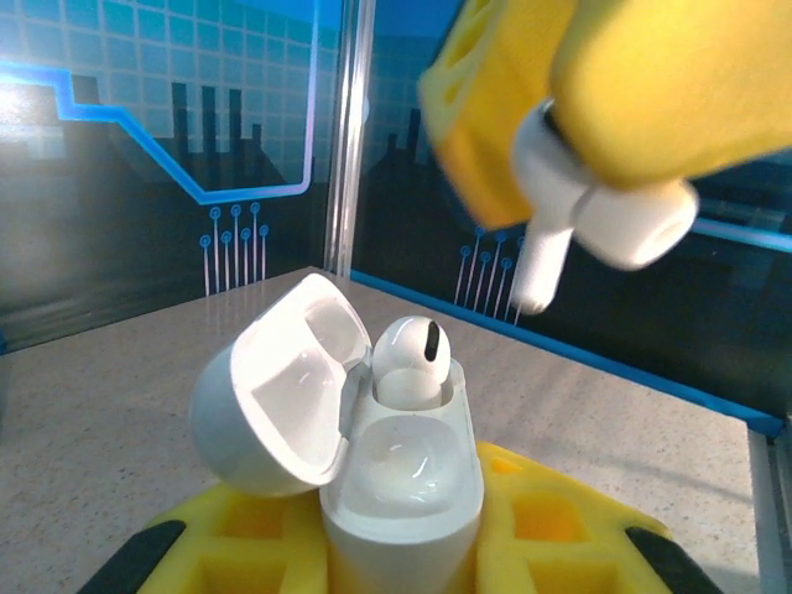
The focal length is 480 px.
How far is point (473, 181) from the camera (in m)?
0.066
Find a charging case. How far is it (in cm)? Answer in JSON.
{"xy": [402, 494], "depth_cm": 5.9}
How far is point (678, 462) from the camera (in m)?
0.484
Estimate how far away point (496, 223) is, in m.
0.068
